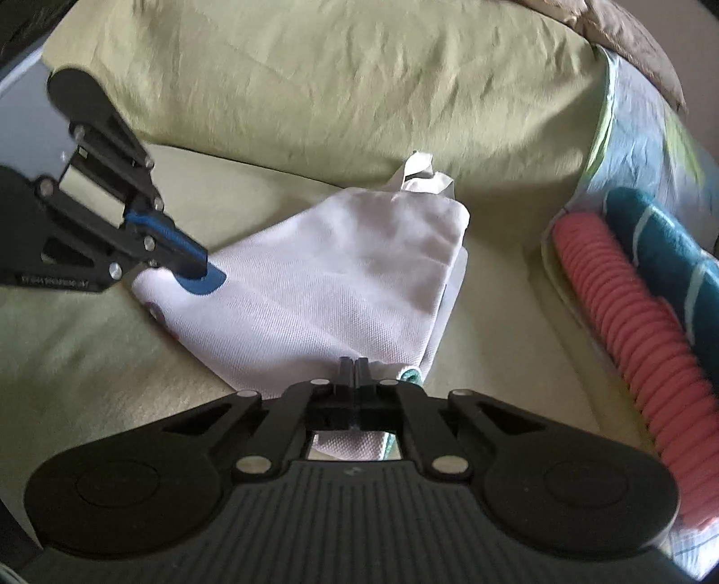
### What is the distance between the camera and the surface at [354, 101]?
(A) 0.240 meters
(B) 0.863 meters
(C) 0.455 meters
(C) 0.455 meters

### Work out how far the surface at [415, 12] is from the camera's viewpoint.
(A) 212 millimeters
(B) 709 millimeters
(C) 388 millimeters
(C) 388 millimeters

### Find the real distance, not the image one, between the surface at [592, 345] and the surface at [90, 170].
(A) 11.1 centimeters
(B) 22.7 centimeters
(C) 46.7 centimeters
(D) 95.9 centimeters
(C) 46.7 centimeters

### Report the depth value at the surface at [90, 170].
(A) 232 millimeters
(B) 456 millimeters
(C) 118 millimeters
(C) 118 millimeters

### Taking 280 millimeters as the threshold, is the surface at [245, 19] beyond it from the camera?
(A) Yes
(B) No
(A) Yes

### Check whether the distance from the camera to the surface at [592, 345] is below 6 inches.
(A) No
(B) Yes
(A) No

